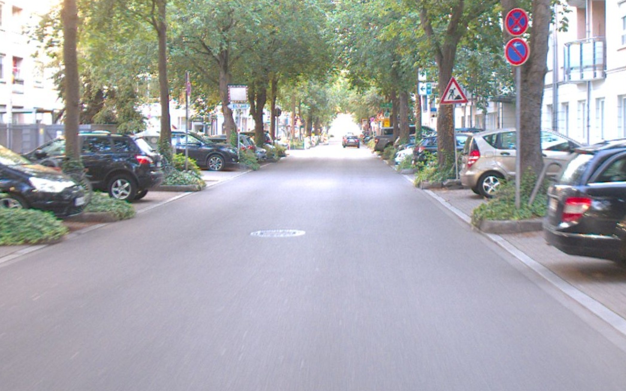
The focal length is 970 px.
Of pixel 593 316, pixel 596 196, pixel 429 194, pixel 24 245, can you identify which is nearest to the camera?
pixel 593 316

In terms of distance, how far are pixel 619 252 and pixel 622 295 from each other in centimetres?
134

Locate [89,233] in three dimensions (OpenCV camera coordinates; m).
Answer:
(-3.40, 0.55, 15.13)

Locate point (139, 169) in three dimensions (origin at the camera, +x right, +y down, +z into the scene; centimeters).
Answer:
(-414, -61, 2350)

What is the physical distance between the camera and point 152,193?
978 inches

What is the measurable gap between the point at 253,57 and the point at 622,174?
1729 inches

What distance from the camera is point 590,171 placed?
10138mm

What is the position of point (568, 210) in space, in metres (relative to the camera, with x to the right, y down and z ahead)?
(2.75, 0.16, 10.32)

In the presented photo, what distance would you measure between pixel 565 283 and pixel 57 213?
851cm

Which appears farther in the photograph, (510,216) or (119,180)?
(119,180)

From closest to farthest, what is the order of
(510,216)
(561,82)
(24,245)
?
1. (24,245)
2. (510,216)
3. (561,82)

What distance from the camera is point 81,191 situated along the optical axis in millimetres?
16491

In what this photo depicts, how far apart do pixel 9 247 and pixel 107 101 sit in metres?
44.2

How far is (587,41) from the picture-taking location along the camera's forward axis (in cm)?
3317

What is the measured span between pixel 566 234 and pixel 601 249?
400mm

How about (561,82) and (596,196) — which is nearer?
(596,196)

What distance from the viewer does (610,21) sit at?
105 ft

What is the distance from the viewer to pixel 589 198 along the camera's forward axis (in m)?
10.0

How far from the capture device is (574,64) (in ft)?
112

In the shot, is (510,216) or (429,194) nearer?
(510,216)

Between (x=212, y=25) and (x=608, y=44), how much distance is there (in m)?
16.2

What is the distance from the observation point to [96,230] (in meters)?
15.7

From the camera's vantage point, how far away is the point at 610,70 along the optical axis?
32118mm
